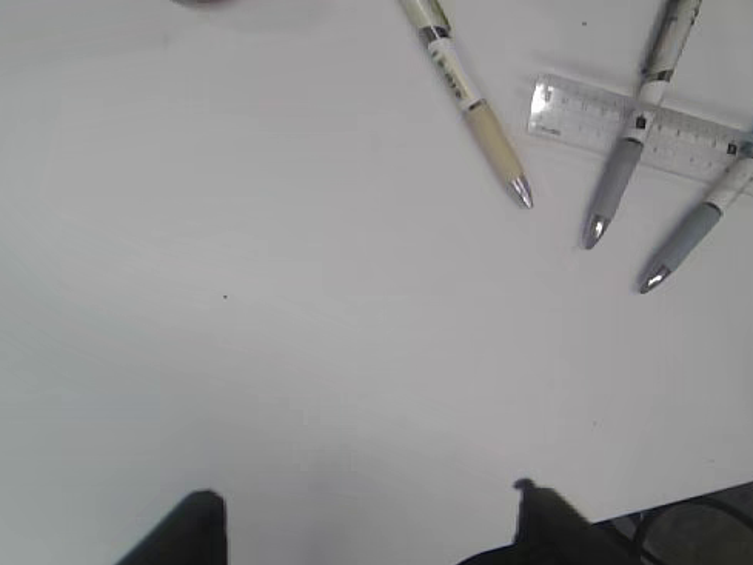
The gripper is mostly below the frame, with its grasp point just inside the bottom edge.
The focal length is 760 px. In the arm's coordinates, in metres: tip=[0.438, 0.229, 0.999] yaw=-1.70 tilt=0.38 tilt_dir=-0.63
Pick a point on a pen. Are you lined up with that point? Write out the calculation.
Pen: at (499, 150)
Going straight down, the gripper lands at: (271, 394)
Gap right in the image ≈ 0.105 m
Gap up in the image ≈ 0.114 m
Image right, in the arm's axes = (cos(yaw), sin(yaw)) = (cos(-1.70), sin(-1.70)) = (-0.129, -0.992)
Image up, in the arm's axes = (-sin(yaw), cos(yaw)) = (0.992, -0.129)
Move = gap right × image right + gap up × image up = 0.105 × (-0.129, -0.992) + 0.114 × (0.992, -0.129) = (0.100, -0.119) m
New position = tip + move = (0.438, 0.229) + (0.100, -0.119) = (0.538, 0.110) m
Length of the move = √(0.100² + (-0.119)²) = 0.155 m
Lined up (within 0.02 m)? 0.155 ≥ 0.02, so no
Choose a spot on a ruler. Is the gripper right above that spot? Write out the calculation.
Ruler: at (584, 116)
Going straight down, the gripper lands at: (271, 394)
Gap right in the image ≈ 0.150 m
Gap up in the image ≈ 0.134 m
Image right, in the arm's axes = (cos(yaw), sin(yaw)) = (cos(-1.70), sin(-1.70)) = (-0.129, -0.992)
Image up, in the arm's axes = (-sin(yaw), cos(yaw)) = (0.992, -0.129)
Move = gap right × image right + gap up × image up = 0.150 × (-0.129, -0.992) + 0.134 × (0.992, -0.129) = (0.114, -0.166) m
New position = tip + move = (0.438, 0.229) + (0.114, -0.166) = (0.552, 0.063) m
Length of the move = √(0.114² + (-0.166)²) = 0.201 m
Lined up (within 0.02 m)? 0.201 ≥ 0.02, so no
